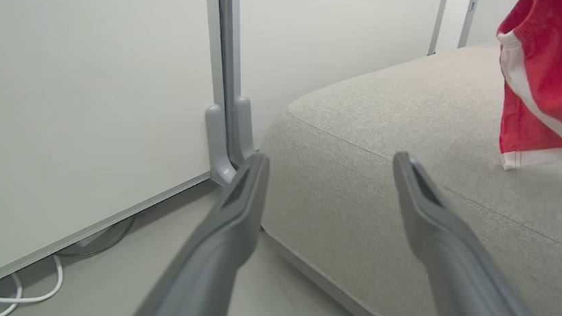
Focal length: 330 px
Question: What's the as-the-crow-flies distance from pixel 223,97 to pixel 56,238? [cm] Round it. Just the number.
Answer: 40

Question: Say which is nearer to the lens: pixel 3,98 or pixel 448,129.
Answer: pixel 448,129

Question: Depth of pixel 56,238 from the viewer? [cm] Round it. Just the number.
Answer: 65

Question: Depth ordering question: pixel 223,97 in front of pixel 270,134 relative to the camera? True or false?
Answer: false

Question: Which has the larger depth value, pixel 40,57 or pixel 371,54?
Answer: pixel 371,54

